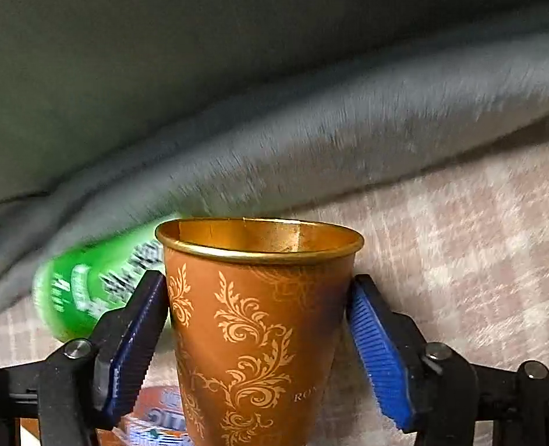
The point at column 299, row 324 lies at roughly 0.10 m from the camera.
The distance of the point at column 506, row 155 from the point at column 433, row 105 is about 0.06 m.
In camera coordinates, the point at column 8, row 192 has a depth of 0.19 m.
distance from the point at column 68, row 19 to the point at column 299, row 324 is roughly 0.13 m
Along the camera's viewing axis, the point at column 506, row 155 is 0.16 m out.
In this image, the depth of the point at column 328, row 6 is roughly 0.12 m.
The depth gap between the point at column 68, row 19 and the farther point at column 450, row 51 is 0.04 m.
